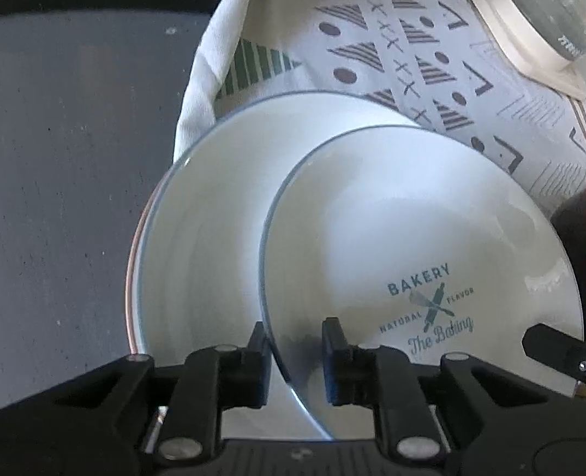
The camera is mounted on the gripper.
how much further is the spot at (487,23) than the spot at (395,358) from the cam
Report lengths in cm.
30.2
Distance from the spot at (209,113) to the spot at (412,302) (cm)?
13.9
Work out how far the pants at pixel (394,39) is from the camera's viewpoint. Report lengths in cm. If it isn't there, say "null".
null
